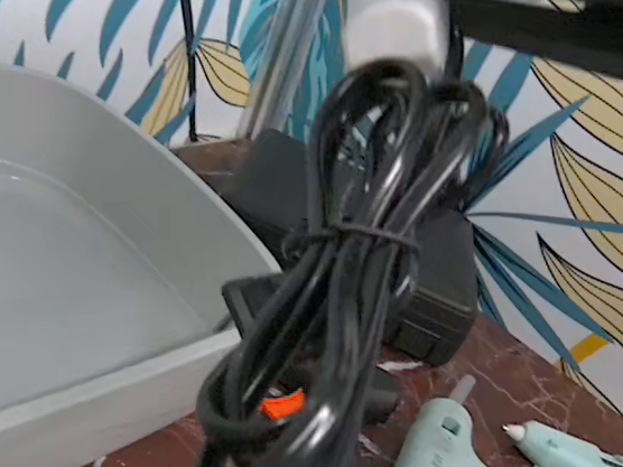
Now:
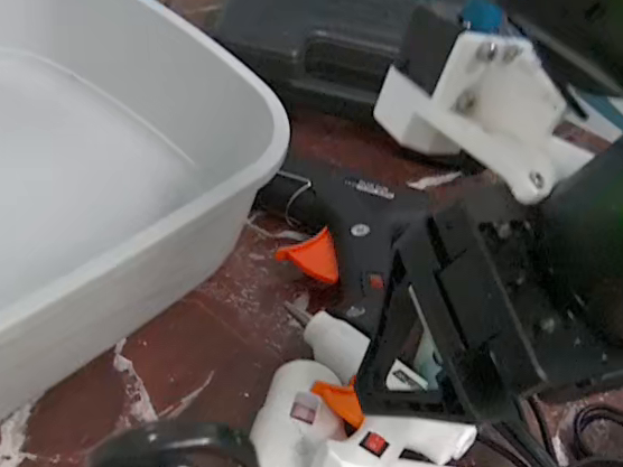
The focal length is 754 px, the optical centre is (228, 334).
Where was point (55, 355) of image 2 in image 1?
[40, 461]
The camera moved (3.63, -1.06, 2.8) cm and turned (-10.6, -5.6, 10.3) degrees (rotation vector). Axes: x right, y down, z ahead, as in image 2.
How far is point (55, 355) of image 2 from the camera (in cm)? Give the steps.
Match in image 1: (40, 461)
Lens distortion: small, but non-square pixels can throw off triangulation
Depth by eye ≈ 36.9 cm
